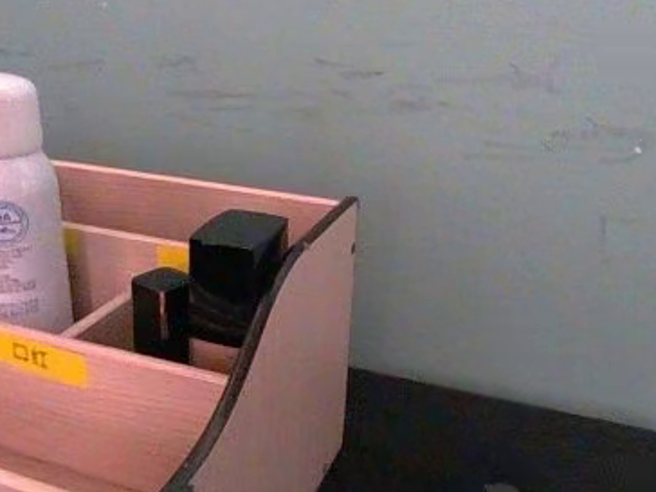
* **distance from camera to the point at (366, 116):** 0.411 m
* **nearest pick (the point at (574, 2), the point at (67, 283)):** the point at (67, 283)
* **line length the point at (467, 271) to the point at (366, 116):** 0.108 m
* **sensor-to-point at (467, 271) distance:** 0.423 m
